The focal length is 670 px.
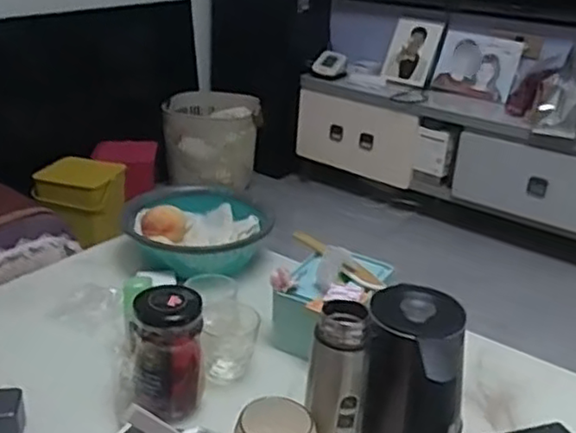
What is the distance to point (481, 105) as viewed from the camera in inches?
94.49

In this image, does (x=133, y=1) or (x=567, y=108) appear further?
(x=133, y=1)

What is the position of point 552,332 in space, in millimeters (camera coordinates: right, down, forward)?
(799, 352, 2097)

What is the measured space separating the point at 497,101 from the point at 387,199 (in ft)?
1.702

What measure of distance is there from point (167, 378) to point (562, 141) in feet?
5.296

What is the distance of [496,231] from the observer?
225.8 cm

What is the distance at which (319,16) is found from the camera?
263.5cm

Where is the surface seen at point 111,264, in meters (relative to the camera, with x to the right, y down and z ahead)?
(-0.310, 0.084, 1.165)

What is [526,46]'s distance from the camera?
7.496 ft

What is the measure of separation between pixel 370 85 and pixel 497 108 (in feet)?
1.470

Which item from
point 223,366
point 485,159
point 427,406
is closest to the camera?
point 427,406

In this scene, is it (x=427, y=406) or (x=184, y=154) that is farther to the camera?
(x=184, y=154)

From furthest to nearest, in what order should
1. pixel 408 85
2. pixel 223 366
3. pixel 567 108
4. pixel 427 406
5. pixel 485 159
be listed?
pixel 408 85 > pixel 485 159 > pixel 567 108 > pixel 223 366 > pixel 427 406

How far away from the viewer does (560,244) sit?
2127 mm

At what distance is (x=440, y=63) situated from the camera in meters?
2.451

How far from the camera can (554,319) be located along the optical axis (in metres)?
2.095

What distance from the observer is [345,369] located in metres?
0.731

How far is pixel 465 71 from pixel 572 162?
21.29 inches

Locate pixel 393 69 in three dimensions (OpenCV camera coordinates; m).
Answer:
(0.389, -0.545, 2.538)

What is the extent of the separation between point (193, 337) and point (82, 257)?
455mm

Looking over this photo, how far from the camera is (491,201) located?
87.40 inches

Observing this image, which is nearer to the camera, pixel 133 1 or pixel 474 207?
pixel 474 207

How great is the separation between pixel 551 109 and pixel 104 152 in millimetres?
1413
